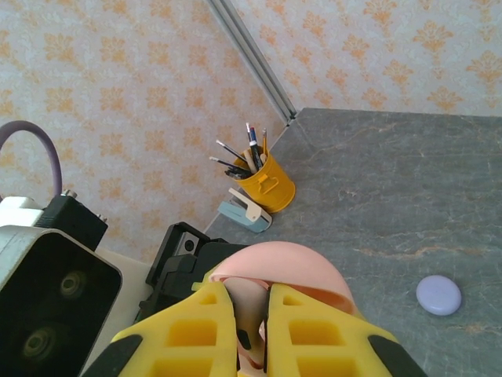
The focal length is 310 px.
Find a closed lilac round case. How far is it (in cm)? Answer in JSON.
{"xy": [438, 294], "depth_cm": 37.8}
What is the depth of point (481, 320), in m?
0.357
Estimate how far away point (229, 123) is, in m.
0.814
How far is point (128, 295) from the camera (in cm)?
13.8
